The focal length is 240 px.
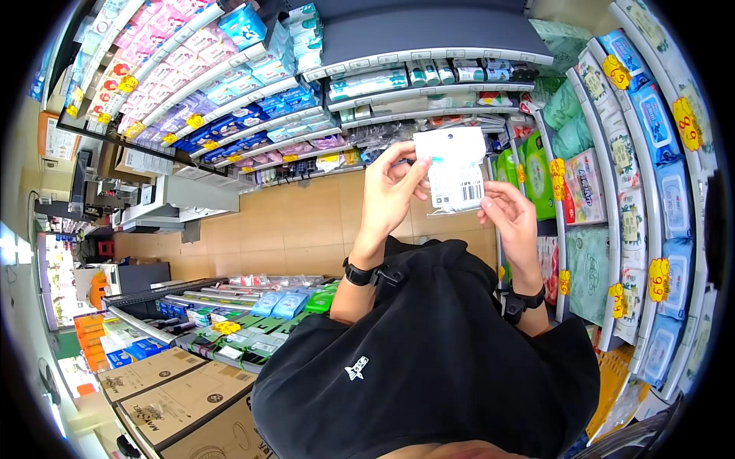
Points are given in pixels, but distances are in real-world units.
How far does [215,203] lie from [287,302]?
4.714ft

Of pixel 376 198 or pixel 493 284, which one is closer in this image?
pixel 376 198

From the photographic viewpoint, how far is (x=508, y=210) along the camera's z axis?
0.31 metres

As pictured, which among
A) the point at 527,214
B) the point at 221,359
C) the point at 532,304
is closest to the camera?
the point at 527,214

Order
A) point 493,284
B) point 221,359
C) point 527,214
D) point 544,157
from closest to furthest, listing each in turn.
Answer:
1. point 527,214
2. point 221,359
3. point 493,284
4. point 544,157

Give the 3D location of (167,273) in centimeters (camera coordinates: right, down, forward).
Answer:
(-227.0, 52.2, 201.0)

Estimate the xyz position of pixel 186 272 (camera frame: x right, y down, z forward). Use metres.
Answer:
(-1.972, 0.492, 2.073)

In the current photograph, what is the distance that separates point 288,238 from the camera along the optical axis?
1811 mm

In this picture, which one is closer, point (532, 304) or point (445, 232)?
point (532, 304)

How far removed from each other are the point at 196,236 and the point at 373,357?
247.3 centimetres

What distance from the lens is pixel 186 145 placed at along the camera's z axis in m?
0.96

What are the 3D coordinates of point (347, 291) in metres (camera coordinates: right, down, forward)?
(-0.026, 0.107, 0.395)

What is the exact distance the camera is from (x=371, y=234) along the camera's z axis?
1.056ft

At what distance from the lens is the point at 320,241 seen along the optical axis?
1.72 metres

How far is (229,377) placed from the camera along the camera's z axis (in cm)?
35.9

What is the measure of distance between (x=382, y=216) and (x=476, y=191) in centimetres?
13.7

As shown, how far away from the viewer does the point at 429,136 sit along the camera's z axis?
29.0 centimetres

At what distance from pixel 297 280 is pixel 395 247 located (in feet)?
3.49

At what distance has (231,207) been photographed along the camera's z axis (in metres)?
1.87

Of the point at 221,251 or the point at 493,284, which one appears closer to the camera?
the point at 493,284

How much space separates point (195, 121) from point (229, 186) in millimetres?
1015

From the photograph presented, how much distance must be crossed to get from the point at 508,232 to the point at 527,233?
0.103 feet

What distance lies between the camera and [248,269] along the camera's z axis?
1.79 m
